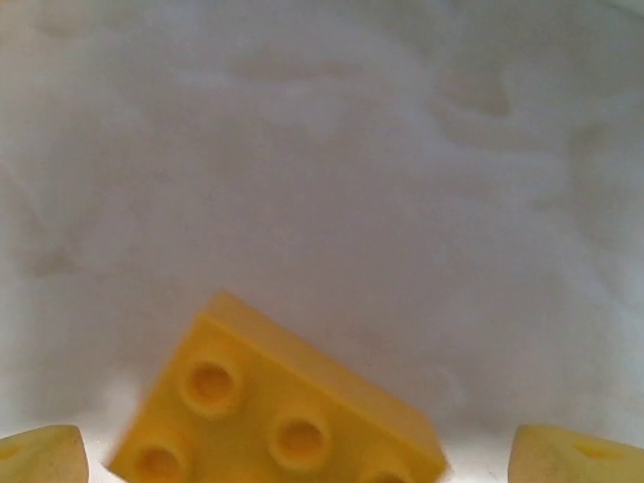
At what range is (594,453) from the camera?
0.080 m

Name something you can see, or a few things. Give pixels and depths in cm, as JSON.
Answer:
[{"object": "studded yellow lego", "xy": [274, 440], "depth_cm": 8.0}]

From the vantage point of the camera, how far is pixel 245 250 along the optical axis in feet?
0.328

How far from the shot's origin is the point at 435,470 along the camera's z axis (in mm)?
84

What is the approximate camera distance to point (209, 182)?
0.099 metres

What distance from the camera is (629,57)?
0.318ft

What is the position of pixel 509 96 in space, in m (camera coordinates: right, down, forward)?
(0.034, -0.026, 0.098)

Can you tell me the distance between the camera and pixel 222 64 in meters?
0.096

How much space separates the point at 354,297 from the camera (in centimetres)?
10.1

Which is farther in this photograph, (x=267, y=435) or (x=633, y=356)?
(x=633, y=356)

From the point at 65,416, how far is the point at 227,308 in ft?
0.142

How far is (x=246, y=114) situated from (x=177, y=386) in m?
0.049

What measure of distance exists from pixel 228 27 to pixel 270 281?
0.047 m

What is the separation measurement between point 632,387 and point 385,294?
0.051 m

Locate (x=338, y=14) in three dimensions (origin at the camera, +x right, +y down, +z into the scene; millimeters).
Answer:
(3, -41, 96)

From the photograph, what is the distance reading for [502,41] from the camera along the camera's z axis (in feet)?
0.317
